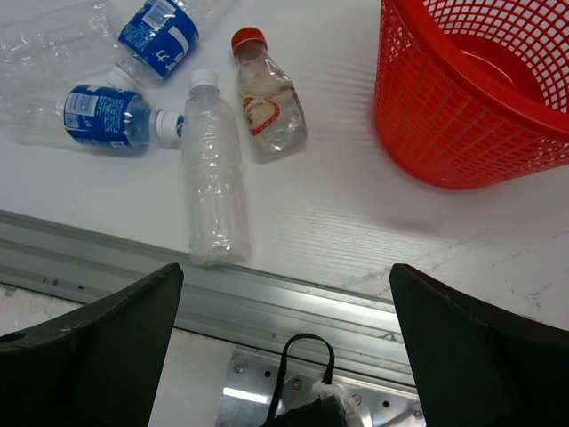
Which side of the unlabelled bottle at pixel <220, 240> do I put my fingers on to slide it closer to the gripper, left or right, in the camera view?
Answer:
left
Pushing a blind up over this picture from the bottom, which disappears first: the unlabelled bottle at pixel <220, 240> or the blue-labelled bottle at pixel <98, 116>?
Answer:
the unlabelled bottle
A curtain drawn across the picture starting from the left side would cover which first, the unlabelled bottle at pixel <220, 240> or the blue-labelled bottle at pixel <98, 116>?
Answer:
the blue-labelled bottle
